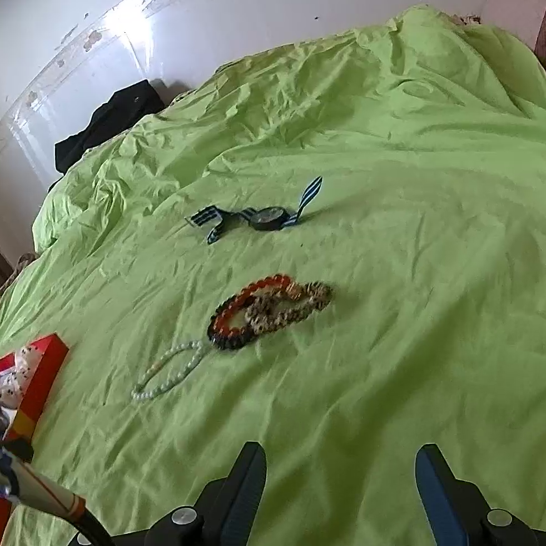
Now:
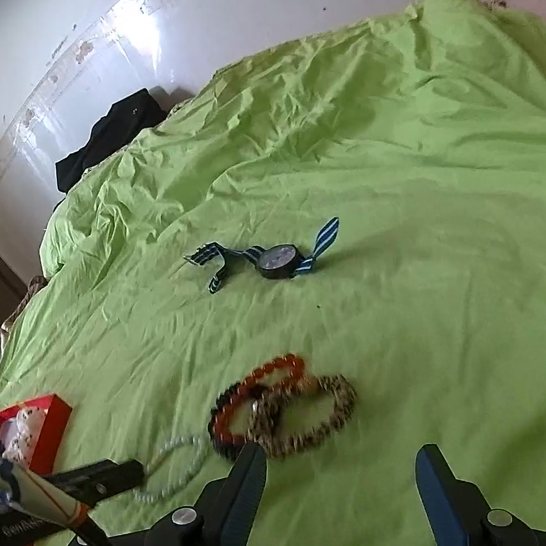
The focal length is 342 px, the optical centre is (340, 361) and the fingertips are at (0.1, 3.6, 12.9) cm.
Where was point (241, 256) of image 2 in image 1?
[236, 215]
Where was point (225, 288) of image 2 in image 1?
[222, 239]
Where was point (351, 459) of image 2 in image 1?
[327, 334]
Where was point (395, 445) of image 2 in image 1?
[363, 320]
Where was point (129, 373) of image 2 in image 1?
[131, 307]
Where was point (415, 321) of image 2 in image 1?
[379, 246]
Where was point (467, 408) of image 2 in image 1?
[418, 294]
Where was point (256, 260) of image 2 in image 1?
[249, 218]
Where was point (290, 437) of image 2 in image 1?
[281, 313]
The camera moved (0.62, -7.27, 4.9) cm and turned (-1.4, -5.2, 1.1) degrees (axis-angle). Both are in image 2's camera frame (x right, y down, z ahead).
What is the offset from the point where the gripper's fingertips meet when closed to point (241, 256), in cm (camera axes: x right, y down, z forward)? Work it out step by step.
In image 1: (236, 215)
Lens distortion: too large to triangulate
Depth by eye: about 32.0 cm
Right of the camera: about -9.9 cm
Down from the camera: about -10.5 cm
Offset = (right, down, depth) - fingertips = (-9.9, -10.5, 32.0) - (0.1, 3.6, 12.9) = (-10.0, -14.1, 19.1) cm
Would closing now pinch that exact spot? no
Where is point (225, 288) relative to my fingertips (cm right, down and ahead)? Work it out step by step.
In image 1: (222, 239)
Lens distortion: too large to triangulate
Depth by eye: about 30.2 cm
Right of the camera: about -10.7 cm
Down from the camera: about -6.8 cm
Offset = (right, down, depth) - fingertips = (-10.7, -6.8, 30.2) - (0.1, 3.6, 12.9) = (-10.8, -10.4, 17.3) cm
Would closing now pinch that exact spot? no
